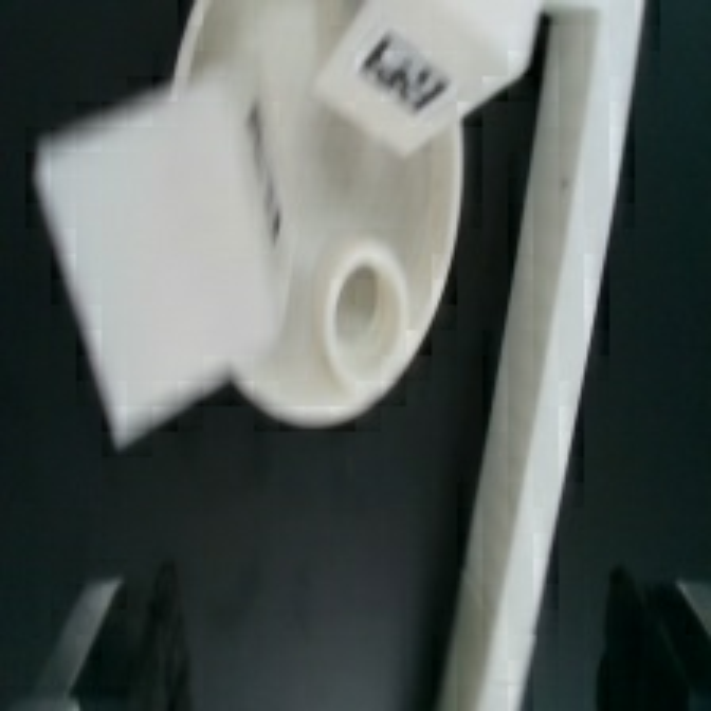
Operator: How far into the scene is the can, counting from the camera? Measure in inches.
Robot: not found
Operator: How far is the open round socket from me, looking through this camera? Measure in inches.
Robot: 8.0in
